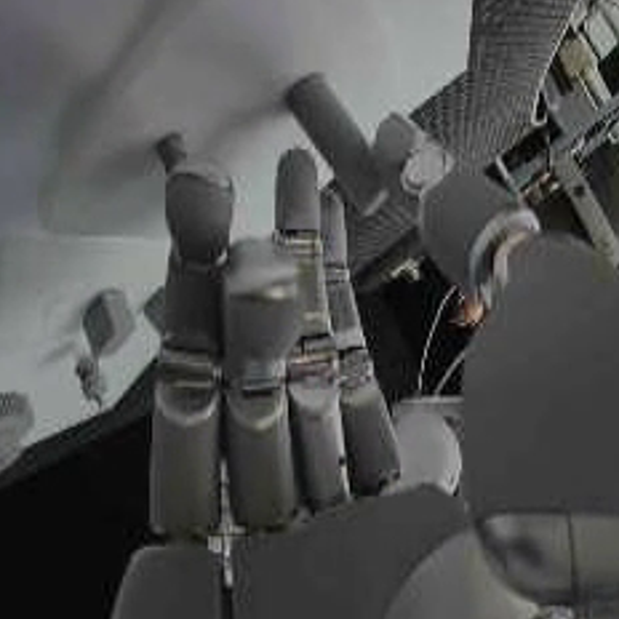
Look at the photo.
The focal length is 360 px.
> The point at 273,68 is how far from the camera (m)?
0.110
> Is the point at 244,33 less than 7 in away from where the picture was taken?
yep
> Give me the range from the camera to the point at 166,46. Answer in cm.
8.2
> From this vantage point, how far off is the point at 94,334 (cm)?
15.2
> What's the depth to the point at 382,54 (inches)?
5.5
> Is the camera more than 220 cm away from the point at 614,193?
nope
